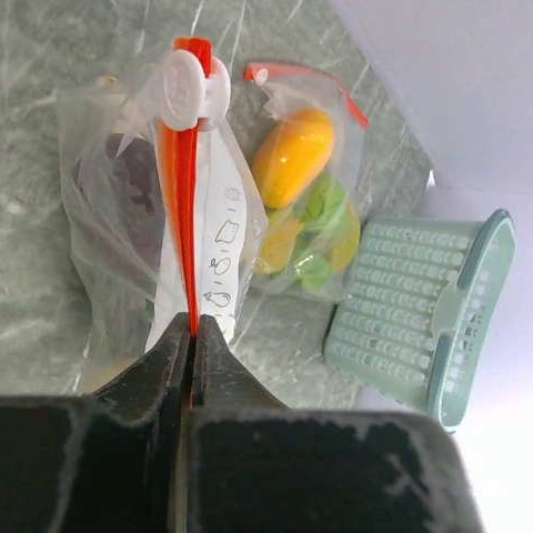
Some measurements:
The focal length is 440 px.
The distance between the lens and the white slider is 11.6 centimeters.
The real-world distance between the pale teal perforated basket at (410, 327) and the white slider at (192, 99) is approximately 50.9 centimeters.
Side to side, the width of the white slider is about 1.9 centimeters.
